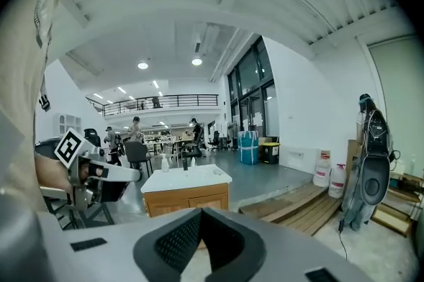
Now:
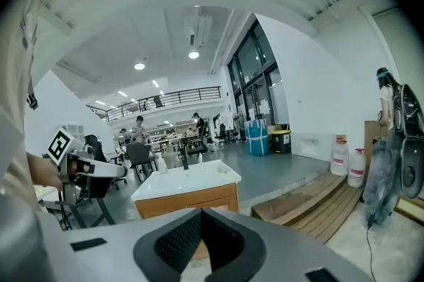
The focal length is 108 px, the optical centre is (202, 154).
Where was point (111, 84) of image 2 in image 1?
[113, 79]
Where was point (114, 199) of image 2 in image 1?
hidden
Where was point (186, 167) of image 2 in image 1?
[185, 168]
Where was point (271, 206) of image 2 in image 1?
[255, 208]
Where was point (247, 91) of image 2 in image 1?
[243, 102]
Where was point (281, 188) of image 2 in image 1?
[266, 194]
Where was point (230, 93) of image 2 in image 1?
[227, 102]
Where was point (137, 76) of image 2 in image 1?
[139, 75]
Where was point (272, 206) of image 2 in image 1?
[257, 208]
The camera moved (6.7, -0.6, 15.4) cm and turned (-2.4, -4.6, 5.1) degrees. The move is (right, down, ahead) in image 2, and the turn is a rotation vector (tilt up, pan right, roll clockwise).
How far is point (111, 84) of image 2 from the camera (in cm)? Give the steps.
In image 1: (113, 79)
Lens distortion: too large to triangulate
Depth ≈ 522.0 cm
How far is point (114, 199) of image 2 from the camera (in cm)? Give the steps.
In image 1: hidden, so can't triangulate
Depth ≈ 148.3 cm
